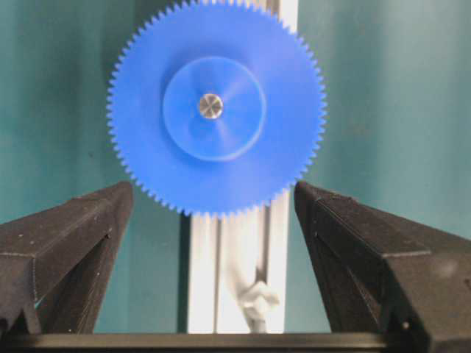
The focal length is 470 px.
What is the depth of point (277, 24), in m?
0.267
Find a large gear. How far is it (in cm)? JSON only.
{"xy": [216, 107], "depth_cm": 24.4}
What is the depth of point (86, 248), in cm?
12.6
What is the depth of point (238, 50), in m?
0.267
